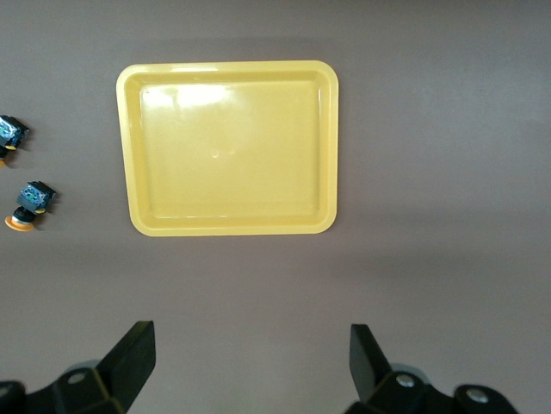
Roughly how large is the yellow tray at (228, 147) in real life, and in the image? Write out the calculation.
Actual span ≈ 33.4 cm
Edges: (122, 150), (338, 146)
Apparent span = √((338 − 122)² + (150 − 146)²) = 216 px
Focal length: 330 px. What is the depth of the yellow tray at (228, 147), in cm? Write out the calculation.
Depth = focal length × actual span ÷ apparent span = 330 × 33.4 ÷ 216 = 51.0 cm
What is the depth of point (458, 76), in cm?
51.8
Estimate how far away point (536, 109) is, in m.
0.527
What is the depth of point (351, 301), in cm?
59.4
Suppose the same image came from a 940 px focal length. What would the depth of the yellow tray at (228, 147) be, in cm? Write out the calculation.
Depth = focal length × actual span ÷ apparent span = 940 × 33.4 ÷ 216 = 145.4 cm
